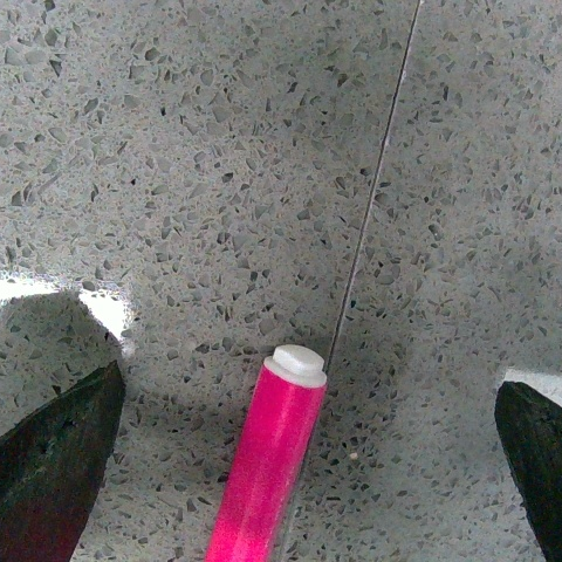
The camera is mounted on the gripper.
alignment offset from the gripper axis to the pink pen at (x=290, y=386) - left by 0.004 metres, up by 0.001 metres
